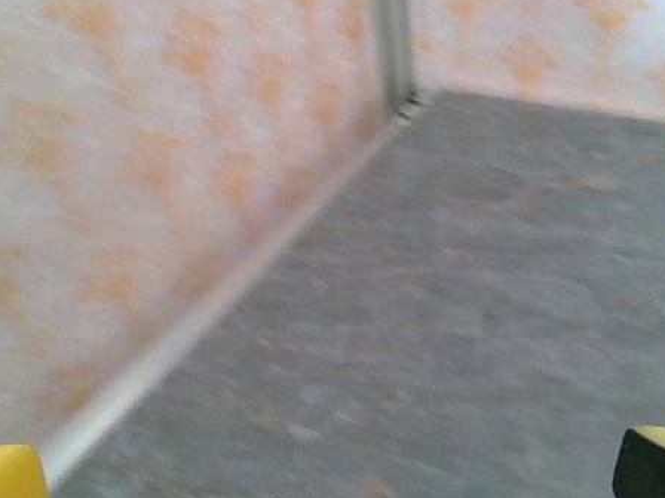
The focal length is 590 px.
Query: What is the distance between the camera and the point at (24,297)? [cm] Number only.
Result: 38.7
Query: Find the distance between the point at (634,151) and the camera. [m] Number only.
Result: 0.510
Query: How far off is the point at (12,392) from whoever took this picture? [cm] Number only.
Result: 40.0
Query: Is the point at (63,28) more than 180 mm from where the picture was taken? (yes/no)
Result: Yes
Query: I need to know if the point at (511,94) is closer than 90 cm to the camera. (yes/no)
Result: Yes
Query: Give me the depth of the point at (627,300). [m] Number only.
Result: 0.392
